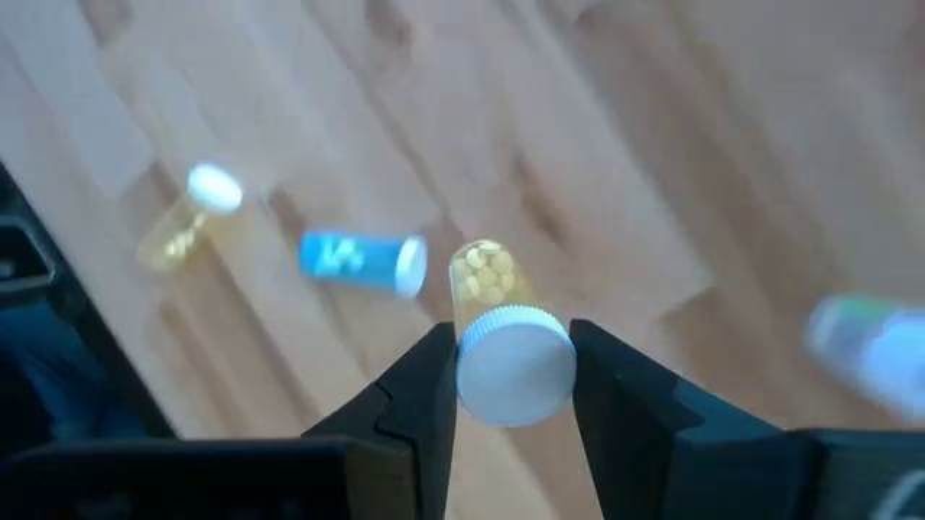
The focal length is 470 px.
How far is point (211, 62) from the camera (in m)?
0.260
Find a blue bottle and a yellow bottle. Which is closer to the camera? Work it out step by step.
Blue bottle: at (362, 260), depth ≈ 24.0 cm
Yellow bottle: at (484, 275), depth ≈ 15.6 cm
Compare the depths: 15.6 < 24.0
Closer: yellow bottle
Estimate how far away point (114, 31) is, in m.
0.268
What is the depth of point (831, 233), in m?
0.215
